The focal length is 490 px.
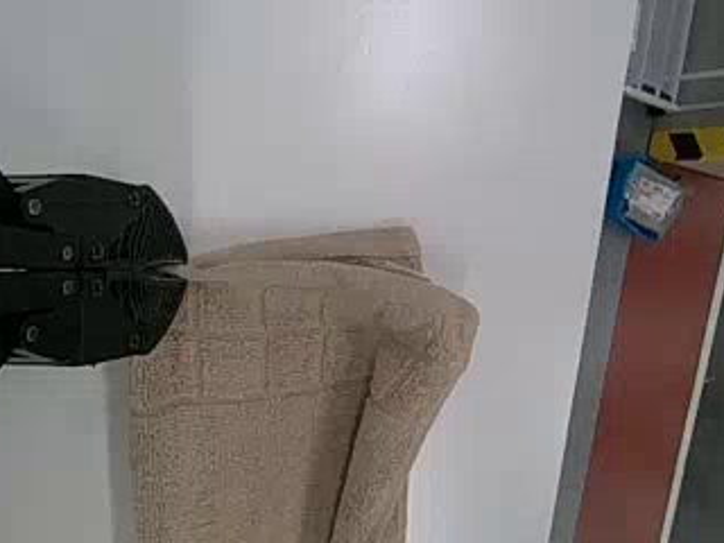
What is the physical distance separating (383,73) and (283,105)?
0.192 feet

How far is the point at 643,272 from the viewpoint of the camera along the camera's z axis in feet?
6.542

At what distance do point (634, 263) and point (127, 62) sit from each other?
6.910 ft

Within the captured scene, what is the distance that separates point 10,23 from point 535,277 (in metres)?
0.312

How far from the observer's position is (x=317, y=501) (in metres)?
0.267

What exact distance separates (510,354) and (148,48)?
0.922ft

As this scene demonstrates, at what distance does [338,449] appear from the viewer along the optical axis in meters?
0.267

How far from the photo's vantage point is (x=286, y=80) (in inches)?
8.76

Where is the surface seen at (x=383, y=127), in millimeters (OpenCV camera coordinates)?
(11, -74, 254)

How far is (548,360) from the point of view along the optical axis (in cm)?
36.6

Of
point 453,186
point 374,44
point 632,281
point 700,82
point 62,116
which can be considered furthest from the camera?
point 632,281

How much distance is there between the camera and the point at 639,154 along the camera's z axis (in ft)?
5.632

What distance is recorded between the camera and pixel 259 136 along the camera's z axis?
0.220 meters

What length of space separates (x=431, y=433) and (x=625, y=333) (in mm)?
1972

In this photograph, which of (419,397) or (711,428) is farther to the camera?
(711,428)

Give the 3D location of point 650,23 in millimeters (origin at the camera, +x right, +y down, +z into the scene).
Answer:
(927, -798, 1589)

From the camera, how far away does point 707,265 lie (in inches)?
91.13

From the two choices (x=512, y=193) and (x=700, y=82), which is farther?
(x=700, y=82)

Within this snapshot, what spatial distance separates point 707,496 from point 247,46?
11.871ft

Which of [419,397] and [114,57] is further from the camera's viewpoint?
[419,397]

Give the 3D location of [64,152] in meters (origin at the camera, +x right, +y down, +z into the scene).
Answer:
(-0.112, -0.045, 0.180)

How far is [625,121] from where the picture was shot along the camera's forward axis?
1.739 meters

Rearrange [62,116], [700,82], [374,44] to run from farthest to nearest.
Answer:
[700,82], [374,44], [62,116]
